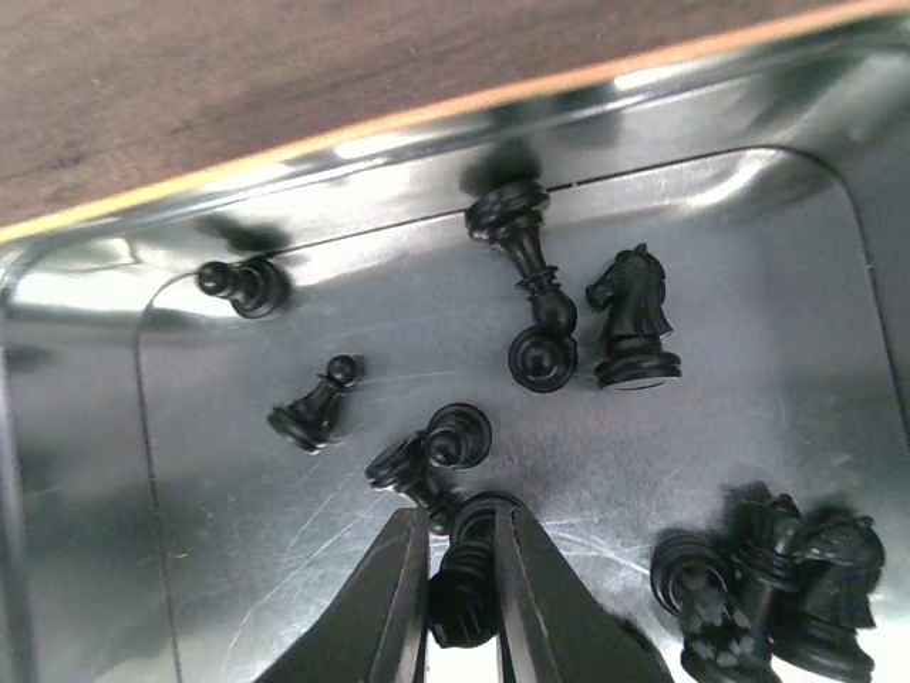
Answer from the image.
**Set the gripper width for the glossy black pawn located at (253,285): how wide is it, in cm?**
1.4

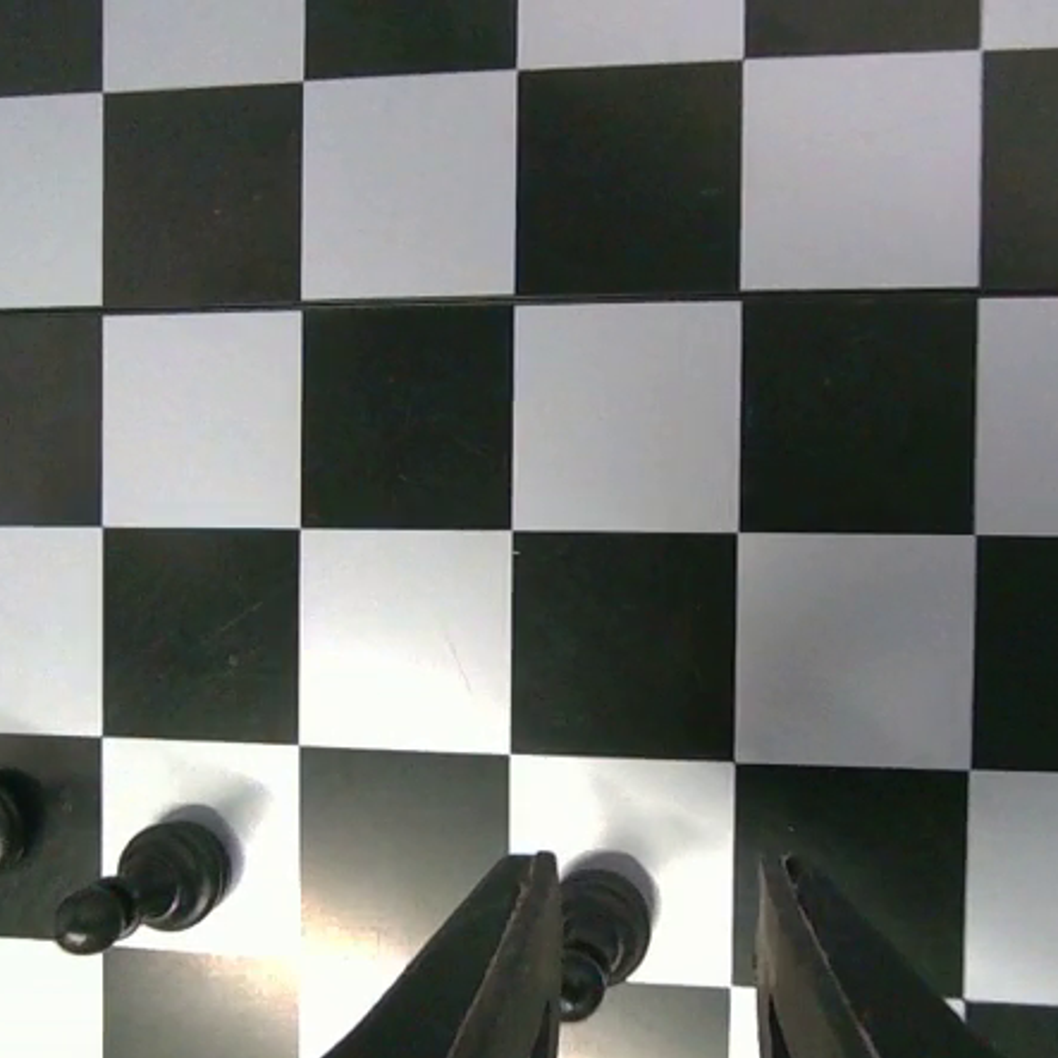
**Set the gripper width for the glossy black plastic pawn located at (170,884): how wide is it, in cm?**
1.2

